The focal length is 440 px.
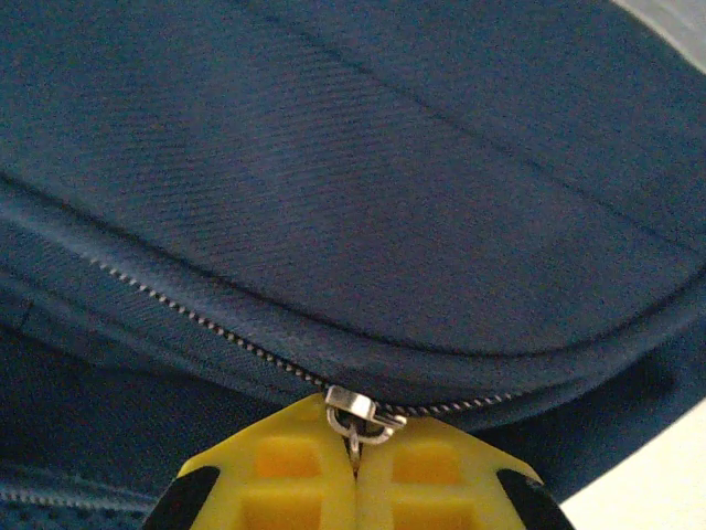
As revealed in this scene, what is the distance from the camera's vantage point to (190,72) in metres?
0.067

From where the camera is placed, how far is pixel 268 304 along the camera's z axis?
7.0 centimetres

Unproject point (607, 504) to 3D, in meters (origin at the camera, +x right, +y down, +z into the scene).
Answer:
(0.094, 0.087, 0.157)

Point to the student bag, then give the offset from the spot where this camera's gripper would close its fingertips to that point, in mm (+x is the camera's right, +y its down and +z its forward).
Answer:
(364, 199), offset (1, -44, -25)

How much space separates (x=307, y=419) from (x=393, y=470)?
0.020 metres

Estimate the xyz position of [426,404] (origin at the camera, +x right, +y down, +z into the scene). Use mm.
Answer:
(13, 24, 75)

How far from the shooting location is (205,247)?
68 millimetres

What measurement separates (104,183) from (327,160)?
3.5 centimetres

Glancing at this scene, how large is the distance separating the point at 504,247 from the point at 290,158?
0.038m

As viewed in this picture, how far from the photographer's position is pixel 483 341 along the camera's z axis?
7.3 centimetres

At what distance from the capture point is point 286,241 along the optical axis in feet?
0.223

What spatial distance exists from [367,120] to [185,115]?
28 mm

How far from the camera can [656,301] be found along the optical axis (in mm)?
78

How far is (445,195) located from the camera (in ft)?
0.233

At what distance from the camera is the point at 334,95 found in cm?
6.7
